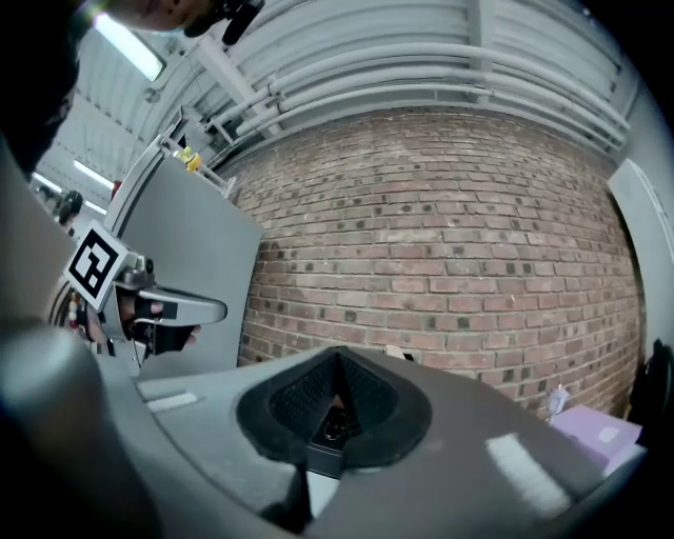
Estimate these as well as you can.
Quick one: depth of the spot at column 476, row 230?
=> Approximately 46.5 centimetres
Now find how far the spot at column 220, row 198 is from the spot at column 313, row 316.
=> Approximately 54.9 centimetres
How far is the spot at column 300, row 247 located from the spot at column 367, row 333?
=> Approximately 44.0 centimetres
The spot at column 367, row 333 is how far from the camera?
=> Approximately 49.3 centimetres
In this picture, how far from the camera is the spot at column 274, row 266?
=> Approximately 70.3 centimetres
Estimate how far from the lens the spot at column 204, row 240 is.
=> Approximately 43.2 centimetres
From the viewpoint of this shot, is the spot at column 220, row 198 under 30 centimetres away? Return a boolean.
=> False
